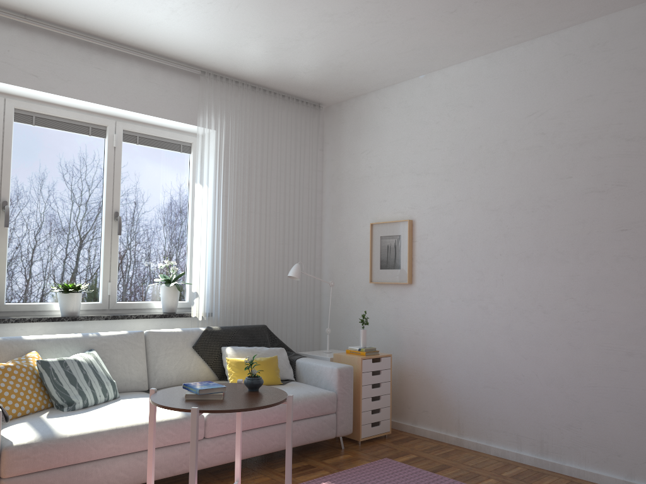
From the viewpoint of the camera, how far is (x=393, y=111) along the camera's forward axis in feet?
15.8

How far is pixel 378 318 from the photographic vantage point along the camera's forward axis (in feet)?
15.8

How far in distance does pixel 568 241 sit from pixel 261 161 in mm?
2550

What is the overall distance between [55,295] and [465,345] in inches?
118

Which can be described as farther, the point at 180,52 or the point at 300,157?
the point at 300,157

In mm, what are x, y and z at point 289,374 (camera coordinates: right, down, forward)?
(-247, 918, 4174)

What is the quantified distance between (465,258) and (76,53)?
10.4 ft

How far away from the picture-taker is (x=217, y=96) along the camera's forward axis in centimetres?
457

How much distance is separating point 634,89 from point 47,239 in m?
3.99

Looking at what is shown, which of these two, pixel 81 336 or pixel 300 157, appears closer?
pixel 81 336

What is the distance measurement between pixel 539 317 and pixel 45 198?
11.6 feet

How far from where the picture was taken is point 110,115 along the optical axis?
426 centimetres

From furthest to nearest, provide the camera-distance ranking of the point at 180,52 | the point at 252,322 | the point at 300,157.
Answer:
the point at 300,157 → the point at 252,322 → the point at 180,52

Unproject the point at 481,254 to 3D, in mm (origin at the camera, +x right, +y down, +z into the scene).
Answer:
(1160, 23, 4105)

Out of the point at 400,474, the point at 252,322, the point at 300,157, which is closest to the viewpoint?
the point at 400,474

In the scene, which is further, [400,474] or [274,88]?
[274,88]

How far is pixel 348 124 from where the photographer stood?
17.1ft

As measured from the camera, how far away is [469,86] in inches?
167

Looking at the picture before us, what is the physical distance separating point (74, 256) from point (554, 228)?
339 cm

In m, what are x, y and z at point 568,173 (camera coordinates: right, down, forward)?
(1.60, -0.51, 3.65)

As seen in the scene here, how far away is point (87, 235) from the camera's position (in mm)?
4178

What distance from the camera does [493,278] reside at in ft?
13.2

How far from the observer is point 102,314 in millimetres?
4143
